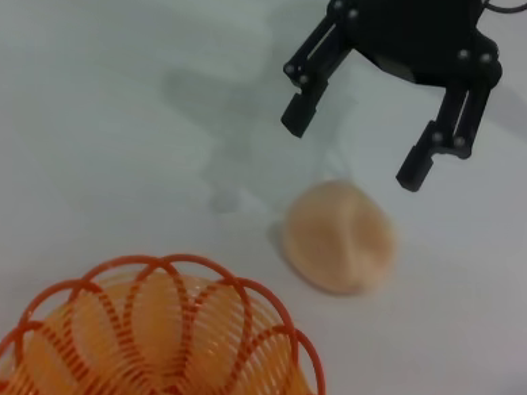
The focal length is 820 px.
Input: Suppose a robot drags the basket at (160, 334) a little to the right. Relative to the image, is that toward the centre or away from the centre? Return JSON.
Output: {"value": "toward the centre"}
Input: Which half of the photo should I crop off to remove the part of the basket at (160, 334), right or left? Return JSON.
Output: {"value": "left"}
